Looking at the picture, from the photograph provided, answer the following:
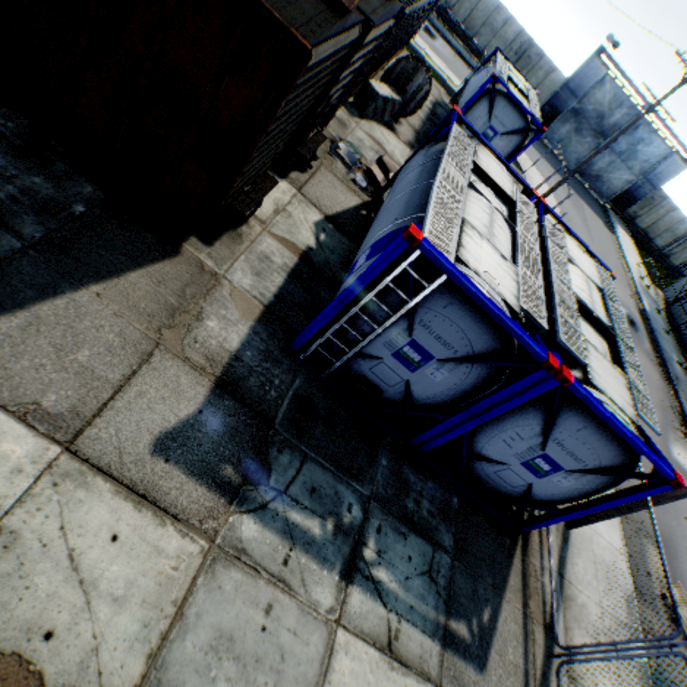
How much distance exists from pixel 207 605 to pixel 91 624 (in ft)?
3.94

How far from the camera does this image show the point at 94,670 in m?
4.07

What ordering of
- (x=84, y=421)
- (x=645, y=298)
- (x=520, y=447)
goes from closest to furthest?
(x=84, y=421) < (x=520, y=447) < (x=645, y=298)

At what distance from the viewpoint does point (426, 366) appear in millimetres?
7406

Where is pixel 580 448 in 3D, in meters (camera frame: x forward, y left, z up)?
(7.69, -3.82, -1.73)

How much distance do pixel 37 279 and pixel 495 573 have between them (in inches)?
339

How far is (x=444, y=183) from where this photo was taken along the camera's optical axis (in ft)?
26.8

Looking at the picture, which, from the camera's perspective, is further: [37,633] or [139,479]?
[139,479]

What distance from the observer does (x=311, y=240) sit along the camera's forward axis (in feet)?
33.8

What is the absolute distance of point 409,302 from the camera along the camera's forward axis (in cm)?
687

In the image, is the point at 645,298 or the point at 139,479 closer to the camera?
the point at 139,479

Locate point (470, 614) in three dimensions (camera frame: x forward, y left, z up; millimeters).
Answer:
(7391, -2043, -4377)

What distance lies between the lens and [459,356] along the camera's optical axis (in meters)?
7.20

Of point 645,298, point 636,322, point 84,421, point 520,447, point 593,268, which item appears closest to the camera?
point 84,421

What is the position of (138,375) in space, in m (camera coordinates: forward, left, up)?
(5.99, 2.69, -0.43)

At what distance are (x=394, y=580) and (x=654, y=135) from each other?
1711 inches

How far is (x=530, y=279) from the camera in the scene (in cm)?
837

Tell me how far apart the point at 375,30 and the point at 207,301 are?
21.0 ft

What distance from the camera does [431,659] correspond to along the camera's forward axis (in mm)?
6461

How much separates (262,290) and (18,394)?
434 centimetres

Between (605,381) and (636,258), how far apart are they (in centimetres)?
3443

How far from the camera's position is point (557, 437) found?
25.1 ft

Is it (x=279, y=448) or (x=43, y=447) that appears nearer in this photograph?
(x=43, y=447)
